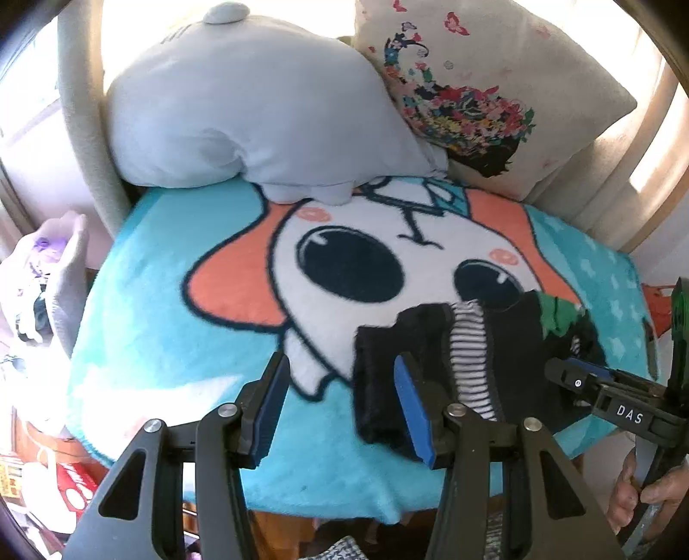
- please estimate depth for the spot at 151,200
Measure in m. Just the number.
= 0.256
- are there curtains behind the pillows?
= yes, there are light-coloured curtains behind them.
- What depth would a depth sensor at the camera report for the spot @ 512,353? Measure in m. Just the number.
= 0.203
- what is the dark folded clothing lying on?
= it's lying on the blue blanket with a cartoon face.
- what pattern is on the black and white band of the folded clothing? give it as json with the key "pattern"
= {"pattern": "stripes"}
